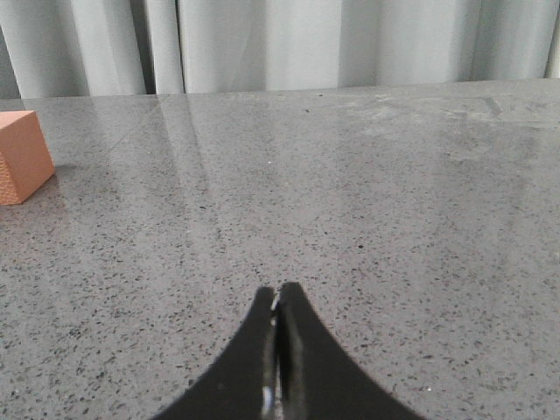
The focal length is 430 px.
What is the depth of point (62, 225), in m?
0.319
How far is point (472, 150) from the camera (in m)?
0.405
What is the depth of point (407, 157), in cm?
39.9
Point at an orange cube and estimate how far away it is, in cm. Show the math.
Location: (26, 162)
Endpoints: (27, 111), (27, 197)
Span in the image = 197 − 111 = 86 px
Physical span ≈ 7.2 cm
Distance from the camera = focal length × physical span / span in the image = 430 × 7.2 / 86 = 36.0 cm
